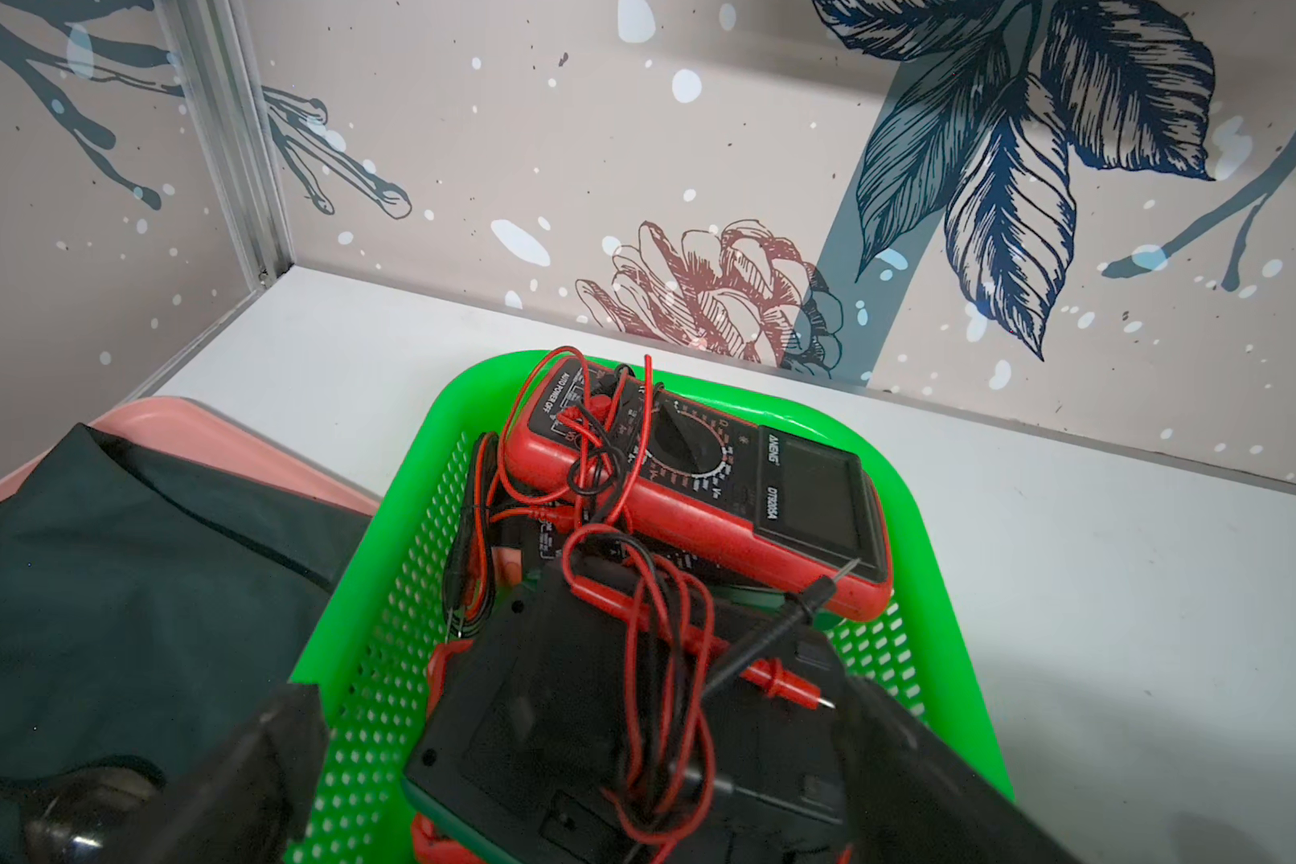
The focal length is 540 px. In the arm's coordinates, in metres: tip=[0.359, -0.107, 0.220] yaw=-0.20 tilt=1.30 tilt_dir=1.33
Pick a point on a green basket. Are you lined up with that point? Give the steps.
Green basket: pixel (376, 636)
Where the gripper would land if lowered vertically: (539, 827)
Gap right in the picture ≈ -0.066 m
Gap up in the picture ≈ 0.062 m
Picture right, in the arm's axes = (cos(yaw), sin(yaw)) = (cos(-0.20), sin(-0.20)) = (0.980, -0.199)
Picture up, in the arm's axes = (-sin(yaw), cos(yaw)) = (0.199, 0.980)
Move = gap right × picture right + gap up × picture up = -0.066 × (0.980, -0.199) + 0.062 × (0.199, 0.980) = (-0.052, 0.074) m
New position = tip + move = (0.359, -0.107) + (-0.052, 0.074) = (0.307, -0.033) m
Length of the move = √((-0.052)² + 0.074²) = 0.090 m
Lined up (within 0.02 m)? 0.090 ≥ 0.02, so no
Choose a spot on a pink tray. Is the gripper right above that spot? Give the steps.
Pink tray: pixel (167, 424)
Where the gripper would land if lowered vertically: (539, 827)
Gap right in the picture ≈ -0.266 m
Gap up in the picture ≈ 0.236 m
Picture right, in the arm's axes = (cos(yaw), sin(yaw)) = (cos(-0.20), sin(-0.20)) = (0.980, -0.199)
Picture up, in the arm's axes = (-sin(yaw), cos(yaw)) = (0.199, 0.980)
Move = gap right × picture right + gap up × picture up = -0.266 × (0.980, -0.199) + 0.236 × (0.199, 0.980) = (-0.214, 0.284) m
New position = tip + move = (0.359, -0.107) + (-0.214, 0.284) = (0.145, 0.177) m
Length of the move = √((-0.214)² + 0.284²) = 0.356 m
Lined up (within 0.02 m)? 0.356 ≥ 0.02, so no
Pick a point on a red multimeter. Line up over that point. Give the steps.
Red multimeter: pixel (757, 498)
Where the gripper would land if lowered vertically: (539, 827)
Gap right in the picture ≈ 0.098 m
Gap up in the picture ≈ 0.121 m
Picture right, in the arm's axes = (cos(yaw), sin(yaw)) = (cos(-0.20), sin(-0.20)) = (0.980, -0.199)
Picture up, in the arm's axes = (-sin(yaw), cos(yaw)) = (0.199, 0.980)
Move = gap right × picture right + gap up × picture up = 0.098 × (0.980, -0.199) + 0.121 × (0.199, 0.980) = (0.120, 0.099) m
New position = tip + move = (0.359, -0.107) + (0.120, 0.099) = (0.479, -0.008) m
Length of the move = √(0.120² + 0.099²) = 0.156 m
Lined up to begin with (within 0.02 m)? 0.156 ≥ 0.02, so no
